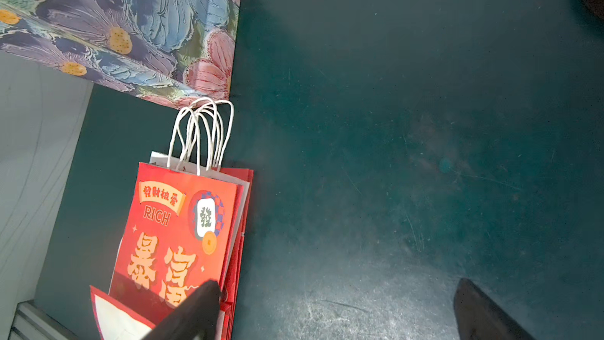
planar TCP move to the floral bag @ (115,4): 23.6 cm to the left and 9.3 cm up
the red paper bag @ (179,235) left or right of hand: Left
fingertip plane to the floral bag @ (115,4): 24.7 cm
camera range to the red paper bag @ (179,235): 34.8 cm
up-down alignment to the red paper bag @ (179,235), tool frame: 16.6 cm down
